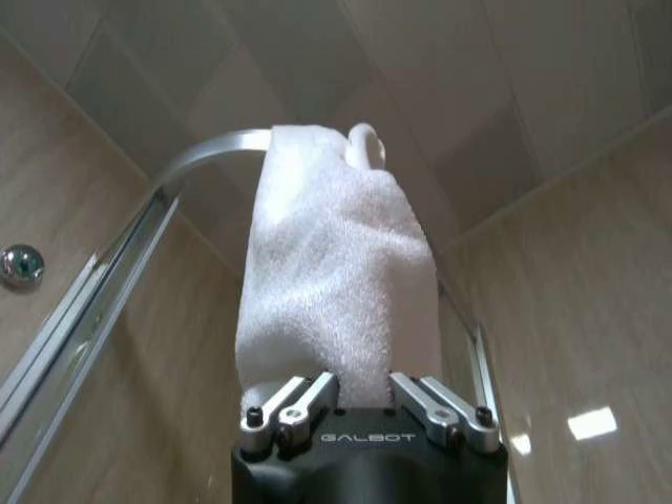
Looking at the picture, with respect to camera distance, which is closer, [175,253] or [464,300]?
[464,300]

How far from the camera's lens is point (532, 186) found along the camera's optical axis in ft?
4.11

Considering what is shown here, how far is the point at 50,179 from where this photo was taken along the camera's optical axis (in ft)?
3.66

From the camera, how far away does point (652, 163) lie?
3.430 ft

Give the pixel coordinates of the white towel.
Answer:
(336,285)

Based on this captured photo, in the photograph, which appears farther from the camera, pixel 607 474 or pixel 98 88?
pixel 98 88

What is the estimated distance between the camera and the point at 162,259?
1.30m

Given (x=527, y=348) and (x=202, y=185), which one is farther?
(x=202, y=185)

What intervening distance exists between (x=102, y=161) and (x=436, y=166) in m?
1.24

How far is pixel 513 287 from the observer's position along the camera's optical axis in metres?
1.14

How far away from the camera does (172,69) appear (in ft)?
3.77

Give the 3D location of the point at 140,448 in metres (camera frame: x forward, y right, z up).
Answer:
(1.027, -0.591, -0.440)

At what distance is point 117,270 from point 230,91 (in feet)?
2.08

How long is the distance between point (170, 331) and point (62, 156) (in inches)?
22.50

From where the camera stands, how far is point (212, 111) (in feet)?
3.97

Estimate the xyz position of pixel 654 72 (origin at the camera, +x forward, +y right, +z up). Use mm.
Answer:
(1027, 968, 412)

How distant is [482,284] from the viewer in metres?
1.22

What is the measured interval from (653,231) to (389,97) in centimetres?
81.2
